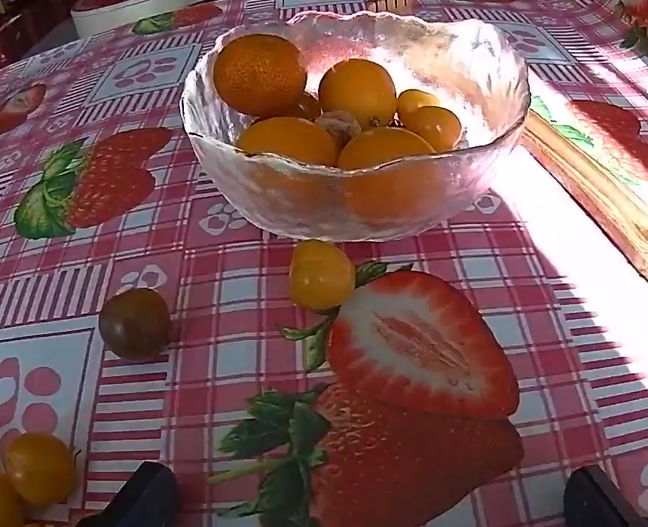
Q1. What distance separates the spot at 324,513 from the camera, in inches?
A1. 4.0 in

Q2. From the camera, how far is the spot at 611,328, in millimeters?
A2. 131 mm

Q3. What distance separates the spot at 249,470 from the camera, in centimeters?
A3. 11.2 cm

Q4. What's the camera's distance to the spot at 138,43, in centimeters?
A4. 33.6 cm

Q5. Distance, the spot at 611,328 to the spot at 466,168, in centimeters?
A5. 7.3 cm

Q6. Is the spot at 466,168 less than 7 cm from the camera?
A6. No

